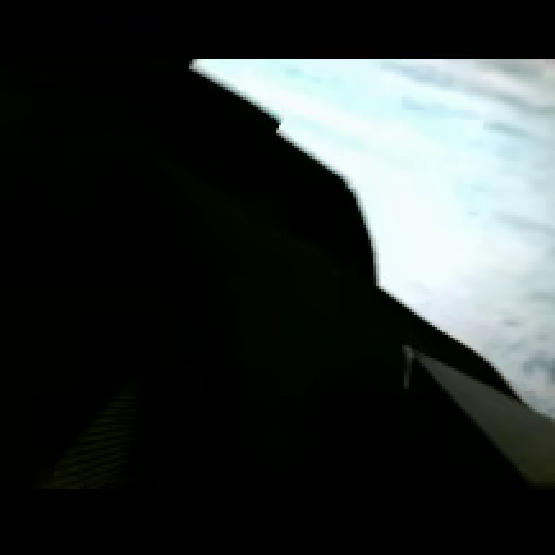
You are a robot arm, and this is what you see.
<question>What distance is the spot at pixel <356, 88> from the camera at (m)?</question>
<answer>about 0.225 m</answer>
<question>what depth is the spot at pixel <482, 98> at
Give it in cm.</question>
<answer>about 22.2 cm</answer>
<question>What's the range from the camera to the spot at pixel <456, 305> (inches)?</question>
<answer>about 9.7 in</answer>
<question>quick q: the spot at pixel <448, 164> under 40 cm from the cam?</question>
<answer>yes</answer>
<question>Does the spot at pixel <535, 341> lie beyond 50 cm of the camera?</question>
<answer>no</answer>
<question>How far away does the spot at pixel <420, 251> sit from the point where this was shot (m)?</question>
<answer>about 0.241 m</answer>
